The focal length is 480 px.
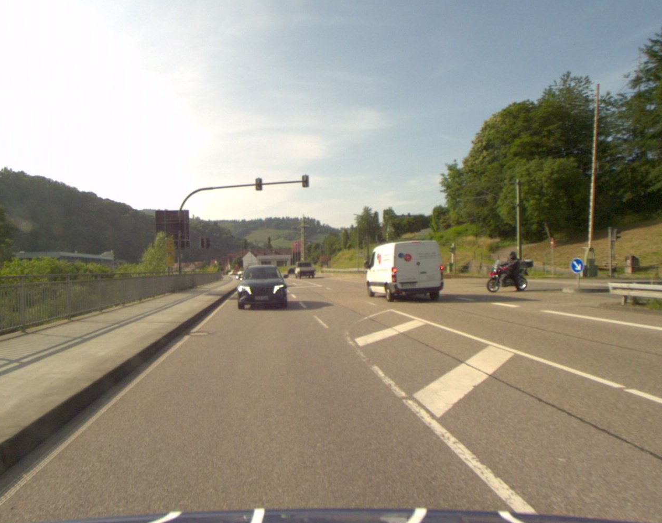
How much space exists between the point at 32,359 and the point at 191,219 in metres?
23.4

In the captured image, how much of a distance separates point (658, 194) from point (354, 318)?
2015 inches

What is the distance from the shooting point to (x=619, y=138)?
5396 cm

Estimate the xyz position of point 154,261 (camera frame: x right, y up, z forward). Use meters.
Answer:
(-11.20, 0.02, 28.40)

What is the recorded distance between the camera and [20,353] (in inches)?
281

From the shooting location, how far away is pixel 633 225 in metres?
48.2

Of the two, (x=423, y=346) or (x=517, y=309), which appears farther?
(x=517, y=309)

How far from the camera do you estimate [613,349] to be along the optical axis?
28.6ft

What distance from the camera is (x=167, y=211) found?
29.6 m

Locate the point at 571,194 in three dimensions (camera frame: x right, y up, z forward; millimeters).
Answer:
(22679, 6537, 50894)

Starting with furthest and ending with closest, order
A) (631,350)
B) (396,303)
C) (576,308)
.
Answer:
(396,303), (576,308), (631,350)

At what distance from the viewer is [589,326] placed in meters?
11.4

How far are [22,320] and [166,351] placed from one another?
10.4ft

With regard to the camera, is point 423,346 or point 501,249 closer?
point 423,346

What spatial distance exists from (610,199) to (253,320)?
54.1 m

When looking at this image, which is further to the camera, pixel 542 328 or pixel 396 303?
pixel 396 303

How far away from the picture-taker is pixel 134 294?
1778 centimetres

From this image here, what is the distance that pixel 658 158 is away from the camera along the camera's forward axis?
51.2m

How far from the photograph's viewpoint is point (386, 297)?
2104cm

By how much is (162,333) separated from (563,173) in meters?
46.9

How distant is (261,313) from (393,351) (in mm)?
8769

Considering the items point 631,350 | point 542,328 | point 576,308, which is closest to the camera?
point 631,350

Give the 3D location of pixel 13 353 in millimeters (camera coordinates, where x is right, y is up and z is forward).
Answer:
(-5204, -1507, 7041)
